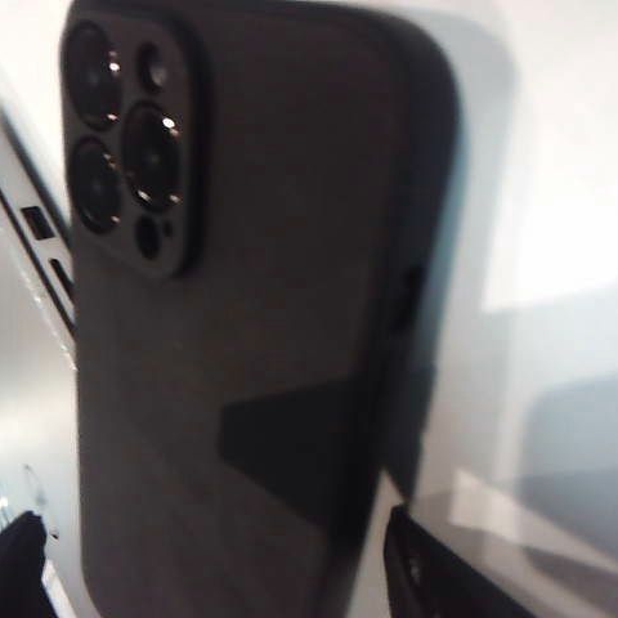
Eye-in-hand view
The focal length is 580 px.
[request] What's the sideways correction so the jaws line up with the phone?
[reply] Right 0.7 cm.
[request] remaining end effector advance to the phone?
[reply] 1.4 cm.
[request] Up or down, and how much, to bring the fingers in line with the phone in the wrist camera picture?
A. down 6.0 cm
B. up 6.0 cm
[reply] B
